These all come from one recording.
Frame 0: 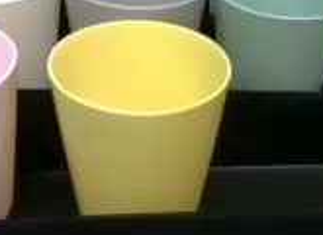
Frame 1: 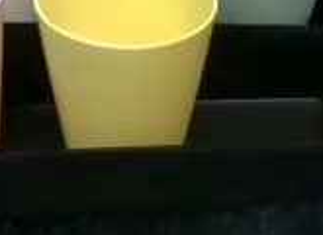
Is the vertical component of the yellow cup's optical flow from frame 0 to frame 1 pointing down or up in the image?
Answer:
up
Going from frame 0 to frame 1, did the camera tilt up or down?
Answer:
down
